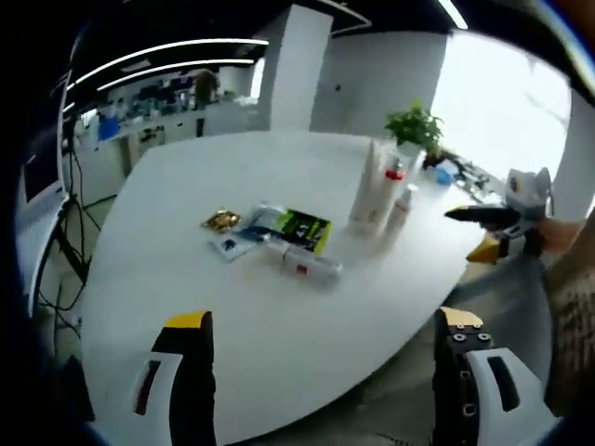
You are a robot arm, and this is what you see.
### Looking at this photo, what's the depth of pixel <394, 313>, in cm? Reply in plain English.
Measured from the camera, pixel <394, 313> is 25.0 cm away.

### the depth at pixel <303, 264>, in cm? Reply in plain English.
Pixel <303, 264> sits 27.6 cm from the camera.

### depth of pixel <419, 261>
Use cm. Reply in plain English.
The picture puts pixel <419, 261> at a depth of 34.9 cm.

